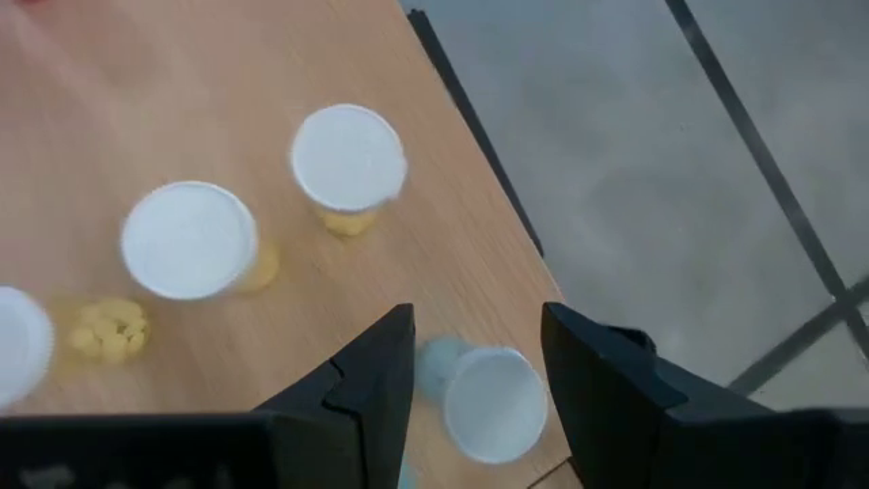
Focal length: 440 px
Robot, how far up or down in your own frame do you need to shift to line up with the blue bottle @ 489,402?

A correction of 1.7 centimeters down.

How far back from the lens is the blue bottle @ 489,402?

Looks like 10.6 centimeters.

